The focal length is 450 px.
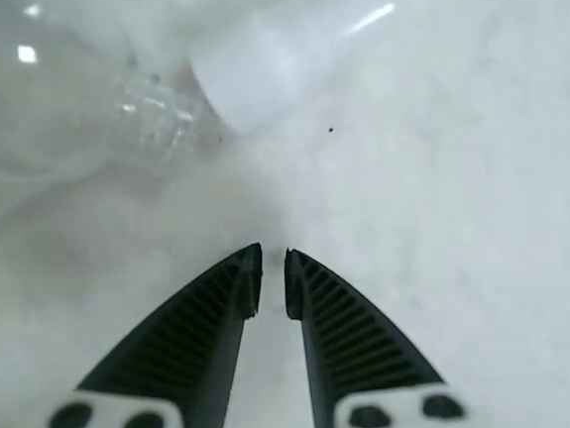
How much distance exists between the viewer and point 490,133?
121mm

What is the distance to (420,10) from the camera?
0.113m

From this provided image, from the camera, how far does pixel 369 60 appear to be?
0.118 meters

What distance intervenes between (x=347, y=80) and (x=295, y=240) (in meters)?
0.047

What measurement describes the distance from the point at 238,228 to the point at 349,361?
2.15 inches

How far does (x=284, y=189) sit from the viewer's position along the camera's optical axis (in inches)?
5.02

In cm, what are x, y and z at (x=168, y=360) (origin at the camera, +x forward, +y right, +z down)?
(9.0, -2.3, 2.9)

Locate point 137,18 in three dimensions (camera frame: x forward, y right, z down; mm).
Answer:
(114, -37, -49)

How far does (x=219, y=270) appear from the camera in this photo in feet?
0.388

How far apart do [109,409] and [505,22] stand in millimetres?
124

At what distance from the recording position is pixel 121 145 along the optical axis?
123 mm

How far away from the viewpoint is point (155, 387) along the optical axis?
8.4cm

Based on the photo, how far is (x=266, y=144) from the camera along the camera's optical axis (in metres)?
0.123

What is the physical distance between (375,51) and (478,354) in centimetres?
10.2

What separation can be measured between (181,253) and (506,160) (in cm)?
9.7

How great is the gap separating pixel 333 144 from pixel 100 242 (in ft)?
0.242

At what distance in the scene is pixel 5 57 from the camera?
0.116 meters

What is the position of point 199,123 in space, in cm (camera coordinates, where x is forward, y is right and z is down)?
(12.2, -2.3, -2.5)
